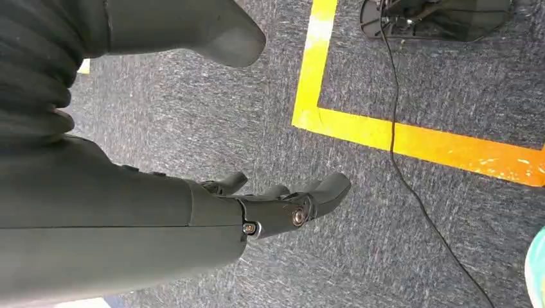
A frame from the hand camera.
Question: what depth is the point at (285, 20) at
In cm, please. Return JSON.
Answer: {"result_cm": 51.8}

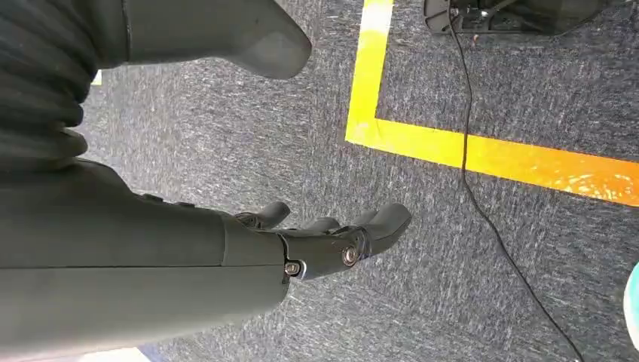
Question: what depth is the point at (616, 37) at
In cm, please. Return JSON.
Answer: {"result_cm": 34.2}

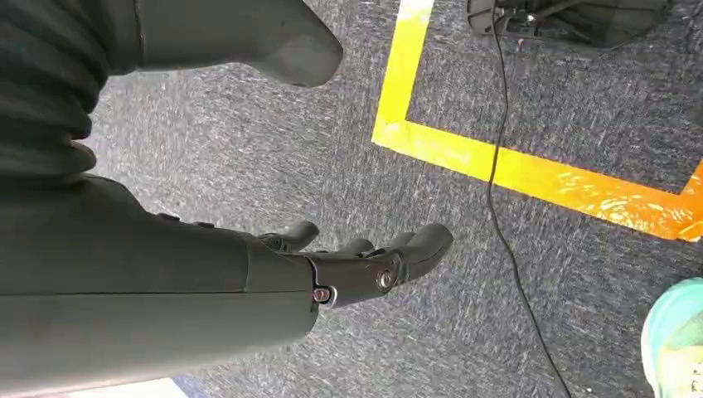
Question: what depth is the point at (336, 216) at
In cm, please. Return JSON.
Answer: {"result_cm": 60.9}

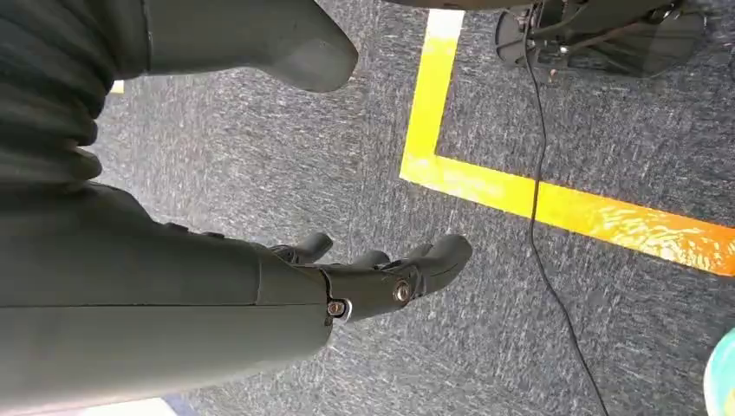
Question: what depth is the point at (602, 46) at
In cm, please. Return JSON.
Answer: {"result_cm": 37.1}

